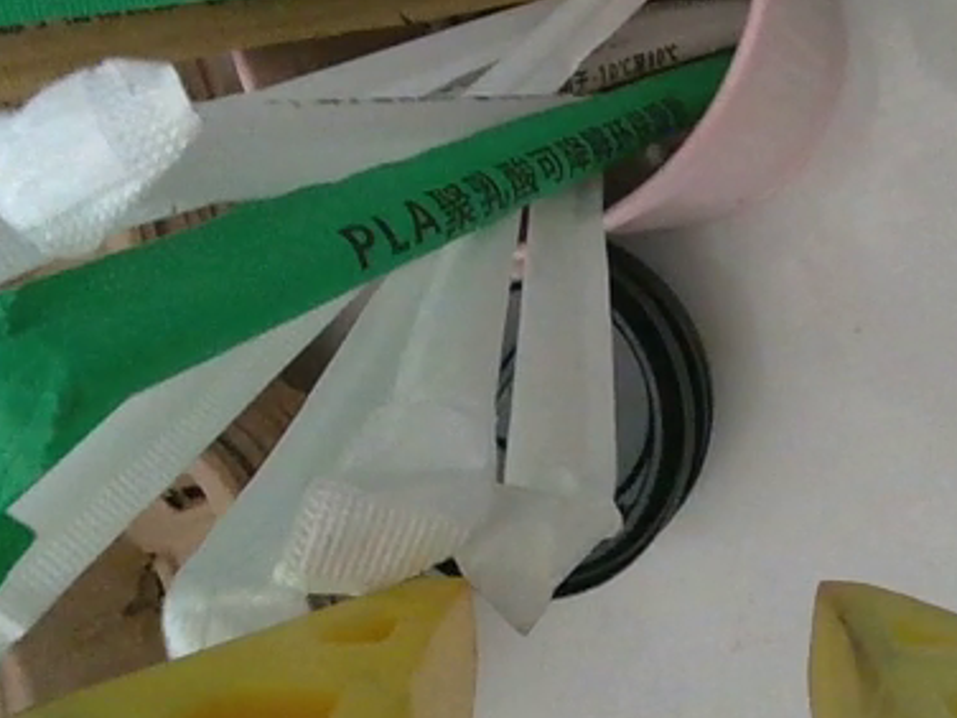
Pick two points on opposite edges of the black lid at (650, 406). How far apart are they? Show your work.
Actual size ≈ 6.9 cm
Endpoints: (625, 568), (669, 286)
Apparent size = sqrt((669 - 625)^2 + (568 - 286)^2) = 285 px
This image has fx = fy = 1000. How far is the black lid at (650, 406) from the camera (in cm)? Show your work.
Distance from the camera = focal length * actual size / apparent size = 1000 * 6.9 / 285 = 24.2 cm
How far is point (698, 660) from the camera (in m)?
0.276
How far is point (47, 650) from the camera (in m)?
0.256
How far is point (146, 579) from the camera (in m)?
0.279
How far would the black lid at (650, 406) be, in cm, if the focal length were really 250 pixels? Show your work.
Distance from the camera = focal length * actual size / apparent size = 250 * 6.9 / 285 = 6.1 cm
